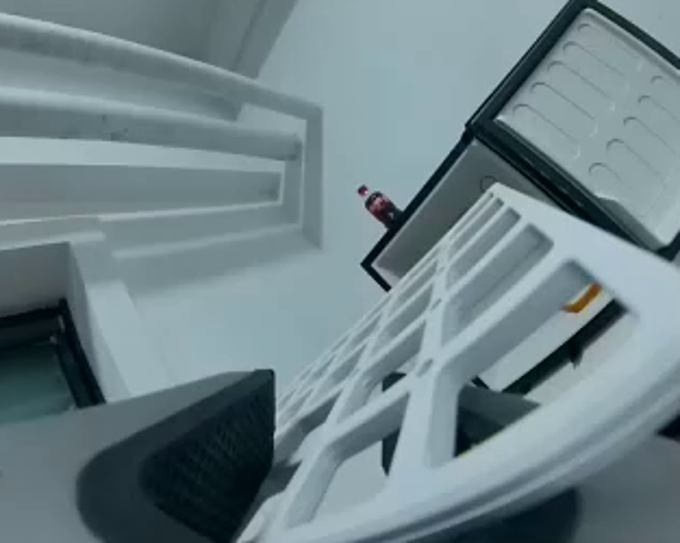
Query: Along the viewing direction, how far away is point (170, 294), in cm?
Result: roughly 92.3 centimetres
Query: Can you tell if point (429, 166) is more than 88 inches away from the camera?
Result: no
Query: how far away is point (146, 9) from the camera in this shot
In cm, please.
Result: roughly 137.8 centimetres
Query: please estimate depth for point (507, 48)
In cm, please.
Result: roughly 87.7 centimetres
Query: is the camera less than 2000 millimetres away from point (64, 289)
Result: yes
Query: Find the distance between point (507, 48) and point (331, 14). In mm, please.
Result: roughly 844 millimetres
